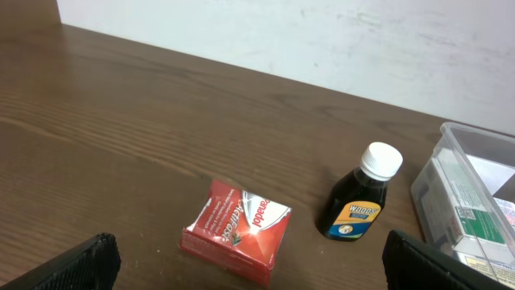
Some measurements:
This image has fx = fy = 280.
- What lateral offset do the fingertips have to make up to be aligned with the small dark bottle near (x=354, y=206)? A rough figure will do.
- Probably 0.10 m to the right.
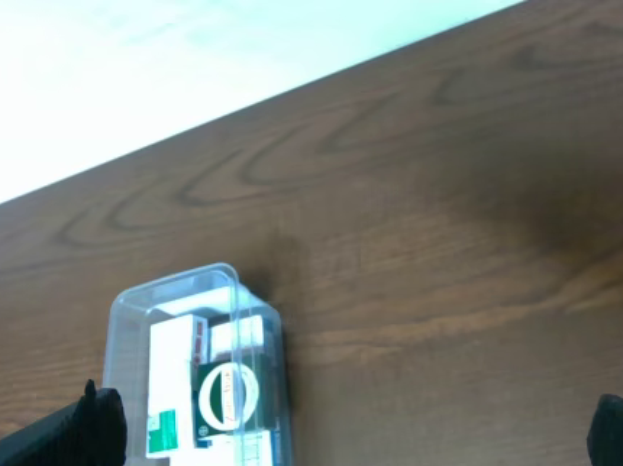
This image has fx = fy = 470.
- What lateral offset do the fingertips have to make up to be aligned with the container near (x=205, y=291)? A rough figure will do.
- Probably 0.14 m to the left.
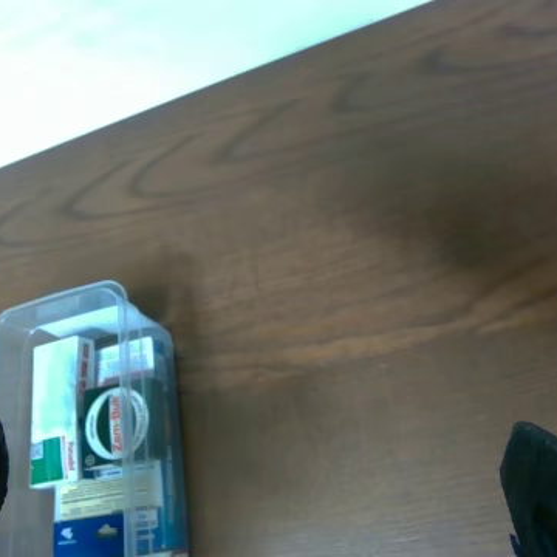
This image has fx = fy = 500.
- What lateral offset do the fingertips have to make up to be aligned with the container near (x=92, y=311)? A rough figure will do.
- Probably 0.14 m to the left.
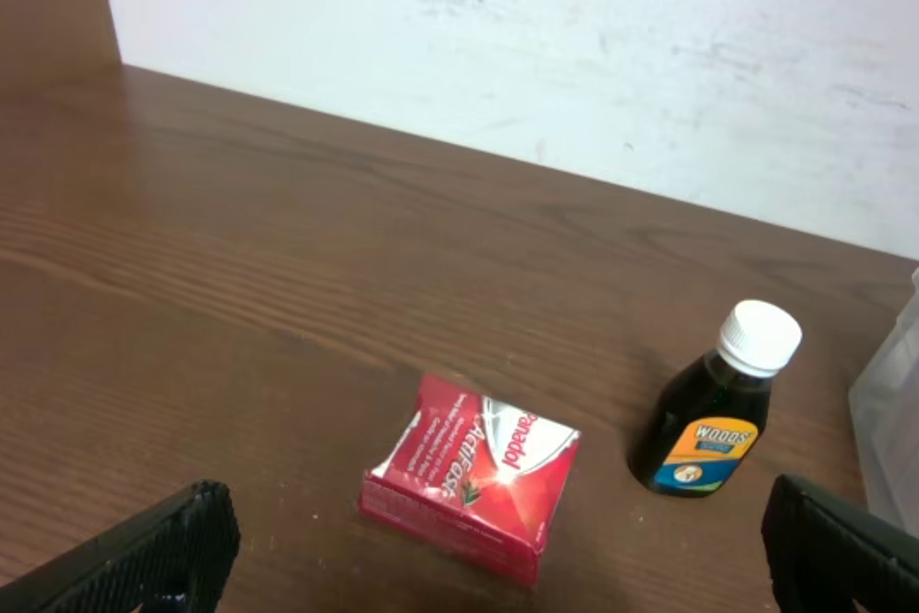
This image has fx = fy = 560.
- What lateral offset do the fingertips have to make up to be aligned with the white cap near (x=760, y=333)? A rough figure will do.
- Probably 0.12 m to the right.
